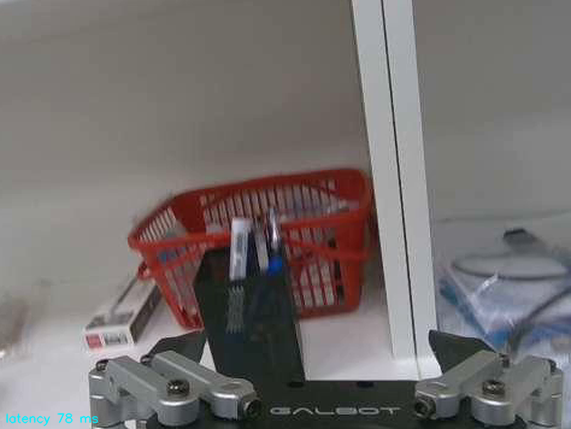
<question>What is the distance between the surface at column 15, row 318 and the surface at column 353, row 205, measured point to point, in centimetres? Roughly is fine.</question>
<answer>Around 45 centimetres, point to point.</answer>
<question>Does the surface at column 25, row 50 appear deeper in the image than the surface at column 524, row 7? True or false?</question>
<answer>True.</answer>
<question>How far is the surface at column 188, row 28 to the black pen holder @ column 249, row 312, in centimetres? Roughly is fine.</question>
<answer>I get 36 centimetres.</answer>
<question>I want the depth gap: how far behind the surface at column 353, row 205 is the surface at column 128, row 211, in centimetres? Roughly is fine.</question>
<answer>9 centimetres farther.</answer>
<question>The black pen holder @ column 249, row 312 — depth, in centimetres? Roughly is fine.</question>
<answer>Somewhere near 37 centimetres.</answer>
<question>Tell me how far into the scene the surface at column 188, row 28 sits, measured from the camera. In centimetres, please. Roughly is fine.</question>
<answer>Its depth is about 56 centimetres.</answer>
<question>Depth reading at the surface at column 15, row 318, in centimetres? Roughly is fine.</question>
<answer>It's roughly 60 centimetres from the lens.</answer>
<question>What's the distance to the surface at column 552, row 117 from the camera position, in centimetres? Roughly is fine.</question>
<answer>Roughly 54 centimetres.</answer>
